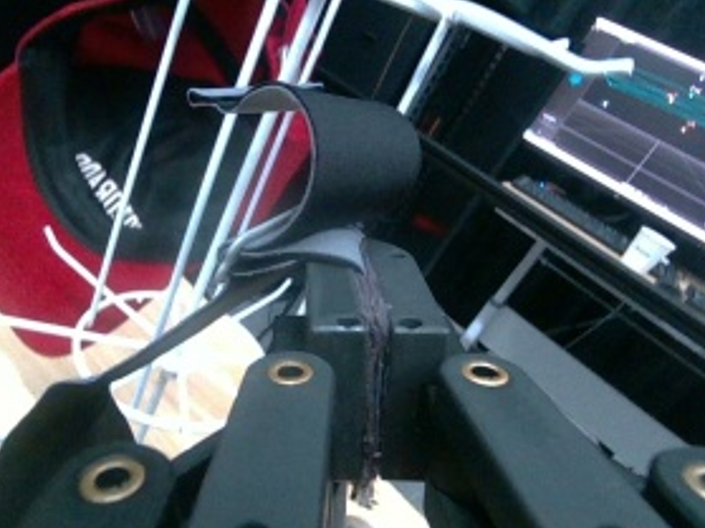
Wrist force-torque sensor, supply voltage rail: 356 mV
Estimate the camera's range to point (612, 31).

Maybe 1.44 metres.

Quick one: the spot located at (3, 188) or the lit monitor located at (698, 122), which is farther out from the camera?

That's the lit monitor.

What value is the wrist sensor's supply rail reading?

356 mV

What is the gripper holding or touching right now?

It appears to be holding a curled strip of dark, flexible material with a grey underside.

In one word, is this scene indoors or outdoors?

Indoors

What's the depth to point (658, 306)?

Approximately 1.01 metres.

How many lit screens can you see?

Just one

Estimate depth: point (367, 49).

1.64 metres or so.

